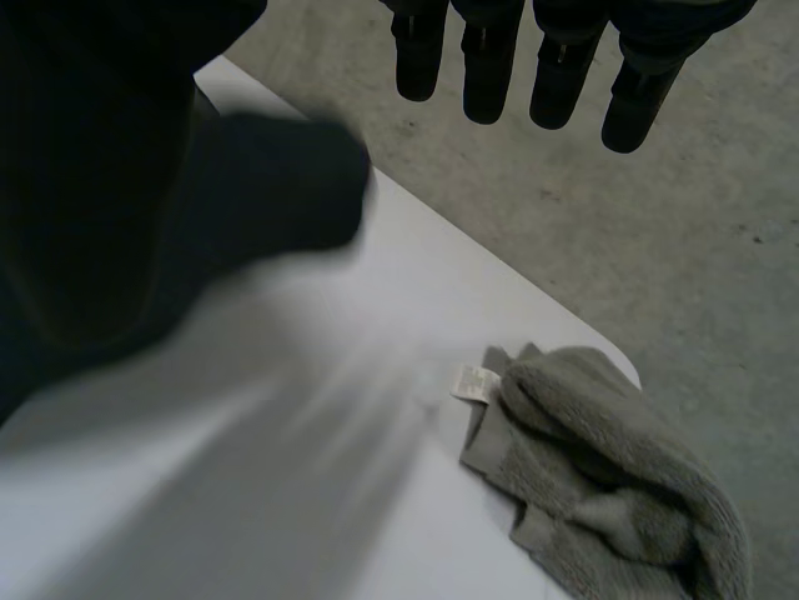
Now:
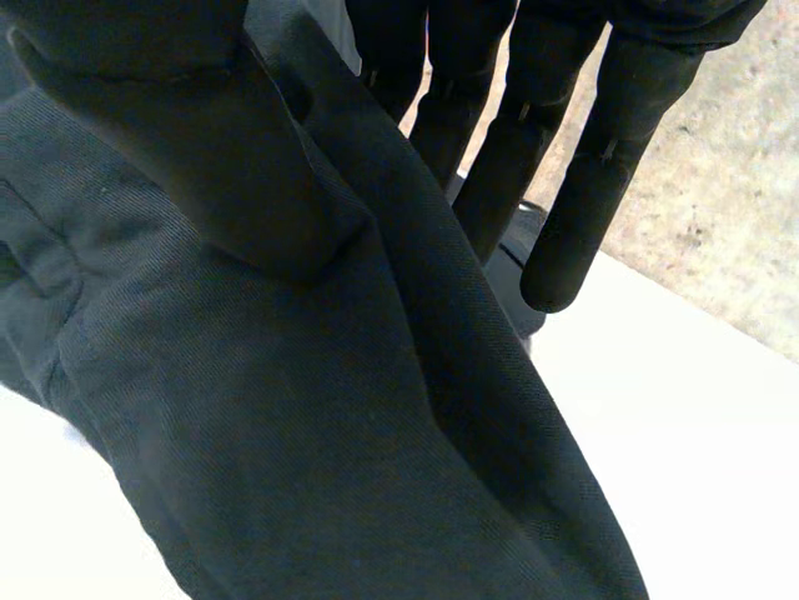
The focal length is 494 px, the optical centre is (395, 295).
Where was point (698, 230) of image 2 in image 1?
[411, 123]
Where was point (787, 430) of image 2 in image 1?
[431, 272]
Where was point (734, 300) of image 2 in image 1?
[436, 186]
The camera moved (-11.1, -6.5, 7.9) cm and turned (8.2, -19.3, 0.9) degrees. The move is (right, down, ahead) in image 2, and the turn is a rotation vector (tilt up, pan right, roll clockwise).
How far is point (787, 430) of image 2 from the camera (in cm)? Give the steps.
In image 1: (431, 272)
Lens distortion: small
With the camera's turn undone = (431, 272) rotated by (-8.2, 19.3, -0.9) degrees = (610, 343)
Parallax in x = 610 − 787 = -177 px
Pixels from centre = 610 − 395 = 215 px
Depth = (focal length × move right − pixels from centre × move ahead) ÷ parallax = (494 × (-11.1) − 215 × 7.9) ÷ (-177) = (-5483.4 − 1698.5) ÷ (-177) = -7181.9 ÷ (-177) = 40.6 cm
